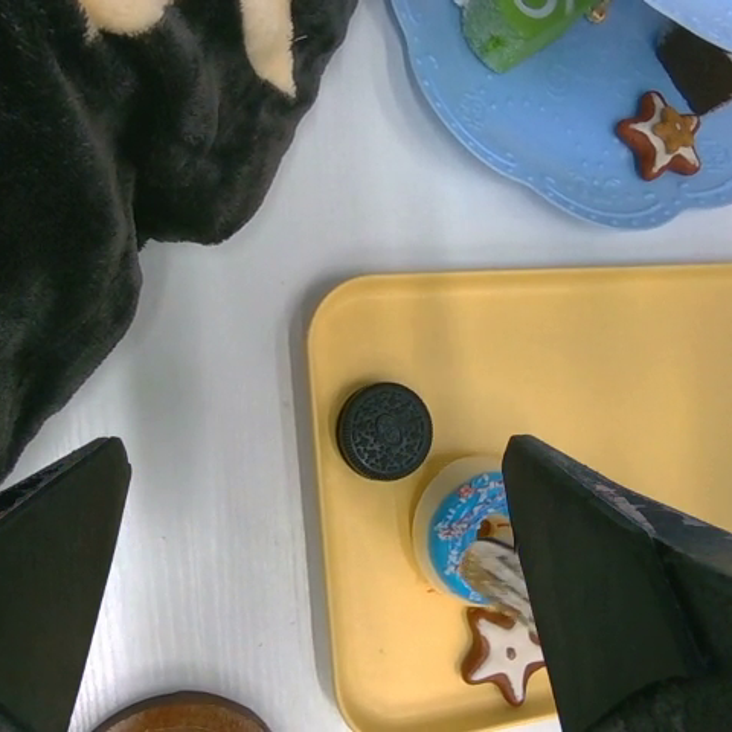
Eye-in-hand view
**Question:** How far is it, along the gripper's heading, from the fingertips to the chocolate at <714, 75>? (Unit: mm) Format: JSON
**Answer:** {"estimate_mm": 267}

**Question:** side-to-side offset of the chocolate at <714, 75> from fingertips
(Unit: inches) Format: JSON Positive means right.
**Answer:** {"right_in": 8.6}

